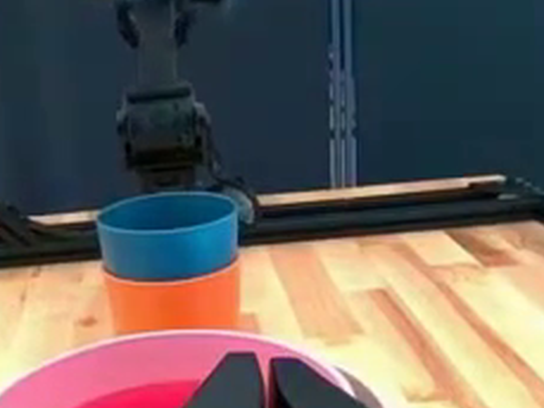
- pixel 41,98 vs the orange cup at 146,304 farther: Pixel 41,98
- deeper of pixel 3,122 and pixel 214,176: Pixel 3,122
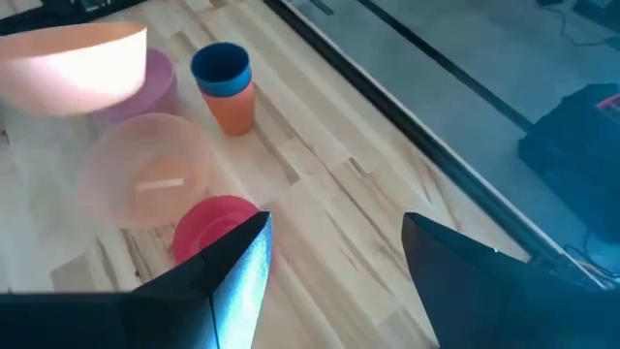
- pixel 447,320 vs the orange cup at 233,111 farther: The orange cup at 233,111
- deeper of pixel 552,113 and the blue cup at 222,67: Pixel 552,113
